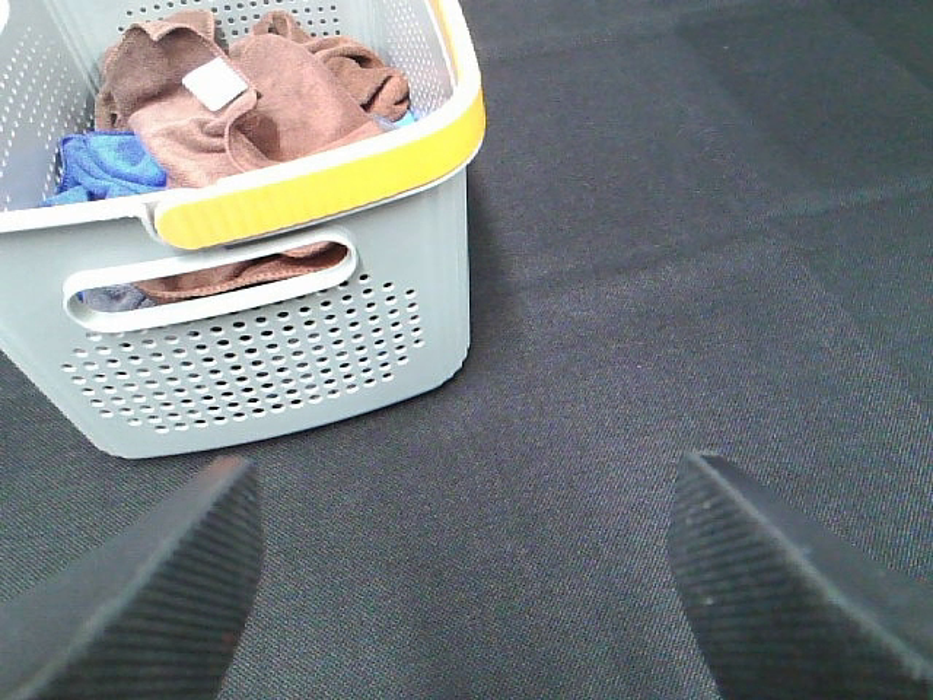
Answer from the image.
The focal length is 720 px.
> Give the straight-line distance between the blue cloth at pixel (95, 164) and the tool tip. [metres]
About 0.445 metres.
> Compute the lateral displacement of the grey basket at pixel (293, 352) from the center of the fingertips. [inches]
Left by 3.2 inches.
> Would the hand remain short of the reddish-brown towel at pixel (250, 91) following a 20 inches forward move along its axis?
No.
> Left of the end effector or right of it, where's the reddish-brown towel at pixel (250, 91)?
Left.
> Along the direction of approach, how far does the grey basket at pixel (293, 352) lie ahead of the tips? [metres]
About 0.233 metres.
